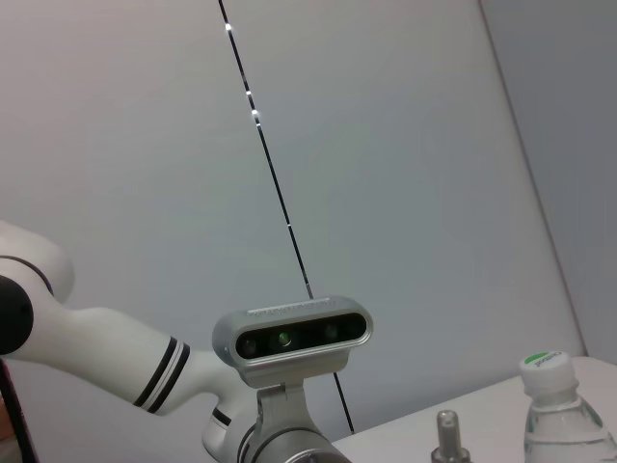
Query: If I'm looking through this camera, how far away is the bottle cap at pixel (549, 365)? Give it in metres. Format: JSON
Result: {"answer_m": 0.36}
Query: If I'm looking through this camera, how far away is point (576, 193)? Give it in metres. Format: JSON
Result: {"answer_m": 0.75}
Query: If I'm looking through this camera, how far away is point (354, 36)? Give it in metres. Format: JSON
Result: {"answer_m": 0.82}
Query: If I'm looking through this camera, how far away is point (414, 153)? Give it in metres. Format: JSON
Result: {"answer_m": 0.83}
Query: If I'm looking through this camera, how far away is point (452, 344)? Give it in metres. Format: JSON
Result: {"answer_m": 0.85}
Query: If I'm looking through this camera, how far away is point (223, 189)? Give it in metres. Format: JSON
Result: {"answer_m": 0.81}
